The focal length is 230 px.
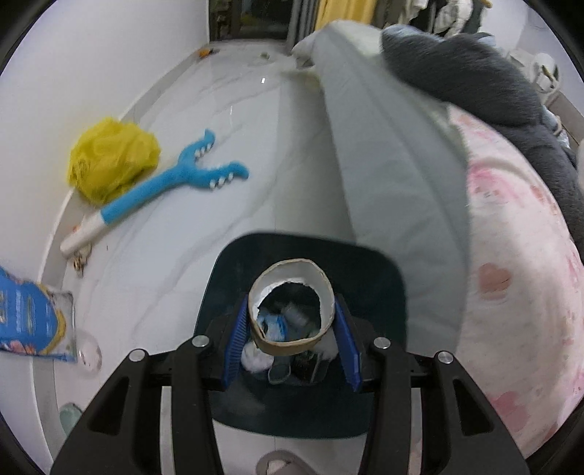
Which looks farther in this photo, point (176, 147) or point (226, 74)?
point (226, 74)

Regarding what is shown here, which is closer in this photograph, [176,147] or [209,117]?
[176,147]

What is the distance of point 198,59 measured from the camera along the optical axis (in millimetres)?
1222

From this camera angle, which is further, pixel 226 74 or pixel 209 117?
pixel 226 74

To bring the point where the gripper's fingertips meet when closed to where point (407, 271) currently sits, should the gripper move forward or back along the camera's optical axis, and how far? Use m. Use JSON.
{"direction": "forward", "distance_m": 0.099}

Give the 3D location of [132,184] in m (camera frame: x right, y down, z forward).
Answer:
(-0.523, -0.192, 0.593)

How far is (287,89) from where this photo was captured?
0.975m

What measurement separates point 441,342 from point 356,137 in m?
0.361

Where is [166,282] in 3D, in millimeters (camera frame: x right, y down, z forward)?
(-305, 98, 489)

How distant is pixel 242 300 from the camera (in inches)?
4.29

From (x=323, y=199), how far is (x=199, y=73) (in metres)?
1.270

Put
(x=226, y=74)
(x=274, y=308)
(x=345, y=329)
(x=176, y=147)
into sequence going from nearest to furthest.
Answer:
(x=345, y=329)
(x=274, y=308)
(x=176, y=147)
(x=226, y=74)

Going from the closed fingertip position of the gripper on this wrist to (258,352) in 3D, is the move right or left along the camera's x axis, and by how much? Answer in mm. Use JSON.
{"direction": "left", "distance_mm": 62}

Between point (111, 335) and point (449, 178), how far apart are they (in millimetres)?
720

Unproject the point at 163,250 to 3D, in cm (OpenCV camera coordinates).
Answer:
(-33.3, 2.2, 52.5)

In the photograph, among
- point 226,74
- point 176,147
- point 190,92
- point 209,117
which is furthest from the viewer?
point 226,74

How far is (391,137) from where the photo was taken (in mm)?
265

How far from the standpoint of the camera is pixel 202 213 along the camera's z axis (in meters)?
0.587

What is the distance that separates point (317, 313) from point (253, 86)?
112.5cm

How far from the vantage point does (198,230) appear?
22.13 inches

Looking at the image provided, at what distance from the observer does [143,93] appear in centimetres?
75.8

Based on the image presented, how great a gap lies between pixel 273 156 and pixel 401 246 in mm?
585

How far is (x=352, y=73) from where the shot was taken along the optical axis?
1.294ft

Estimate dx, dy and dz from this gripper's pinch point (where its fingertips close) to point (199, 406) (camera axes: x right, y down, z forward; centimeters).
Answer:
(-2.5, 1.0, -8.5)

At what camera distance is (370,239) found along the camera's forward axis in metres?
0.317

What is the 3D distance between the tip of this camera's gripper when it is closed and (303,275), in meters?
0.018

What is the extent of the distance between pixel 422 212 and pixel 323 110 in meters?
0.891
